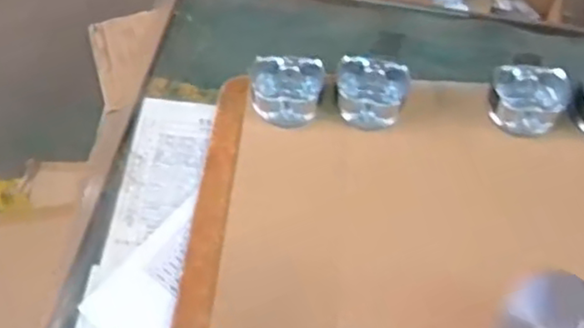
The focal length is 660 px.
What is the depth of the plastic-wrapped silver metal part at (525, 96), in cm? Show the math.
Edges: (488, 98), (572, 98)
Physical size ≈ 9.5 cm
Apparent size = 572 − 488 = 84 px
Depth = focal length × physical size ÷ apparent size = 660 × 9.5 ÷ 84 = 74.6 cm
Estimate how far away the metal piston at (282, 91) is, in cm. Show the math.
Edges: (249, 83), (325, 83)
Physical size ≈ 8.6 cm
Apparent size = 325 − 249 = 76 px
Depth = focal length × physical size ÷ apparent size = 660 × 8.6 ÷ 76 = 74.7 cm
